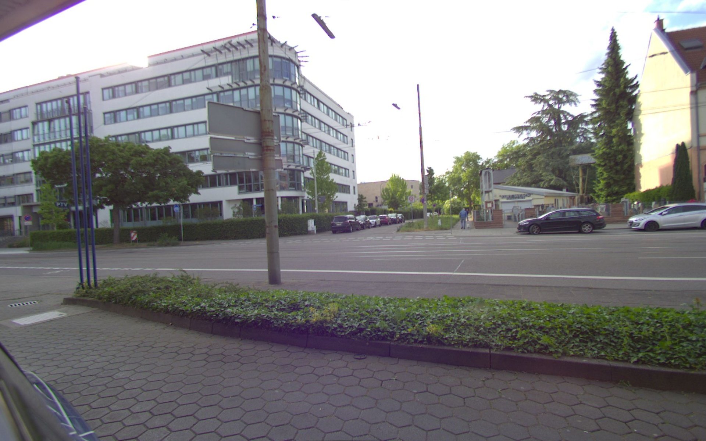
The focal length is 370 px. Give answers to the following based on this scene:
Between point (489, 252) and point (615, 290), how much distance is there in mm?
7232

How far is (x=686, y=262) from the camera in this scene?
9721mm

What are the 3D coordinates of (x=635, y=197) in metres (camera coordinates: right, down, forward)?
(26.93, -2.02, 34.28)

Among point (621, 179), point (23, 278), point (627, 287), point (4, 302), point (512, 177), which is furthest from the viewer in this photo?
point (512, 177)

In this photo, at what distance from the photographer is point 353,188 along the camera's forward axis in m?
73.1

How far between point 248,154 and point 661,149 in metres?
37.2

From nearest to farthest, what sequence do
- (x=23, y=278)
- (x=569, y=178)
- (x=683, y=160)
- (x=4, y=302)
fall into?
(x=4, y=302) → (x=23, y=278) → (x=683, y=160) → (x=569, y=178)

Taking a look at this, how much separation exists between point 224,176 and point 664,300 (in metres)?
42.0

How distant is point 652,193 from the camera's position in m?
30.0

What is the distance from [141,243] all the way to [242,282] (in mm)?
31518

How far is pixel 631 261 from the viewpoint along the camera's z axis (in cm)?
1031

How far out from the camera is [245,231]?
1273 inches

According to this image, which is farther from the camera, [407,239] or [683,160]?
[683,160]

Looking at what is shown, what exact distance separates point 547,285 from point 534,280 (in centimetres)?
111

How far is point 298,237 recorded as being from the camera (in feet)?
108

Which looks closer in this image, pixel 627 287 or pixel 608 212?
pixel 627 287

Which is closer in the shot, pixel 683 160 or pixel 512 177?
pixel 683 160

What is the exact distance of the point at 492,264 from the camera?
1127cm

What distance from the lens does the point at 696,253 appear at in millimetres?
11194

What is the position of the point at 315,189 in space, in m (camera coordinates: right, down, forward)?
(-3.67, -3.36, 41.80)

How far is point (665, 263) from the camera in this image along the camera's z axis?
32.0ft

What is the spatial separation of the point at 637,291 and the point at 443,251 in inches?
342

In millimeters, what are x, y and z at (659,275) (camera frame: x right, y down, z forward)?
(7282, 1277, 8551)
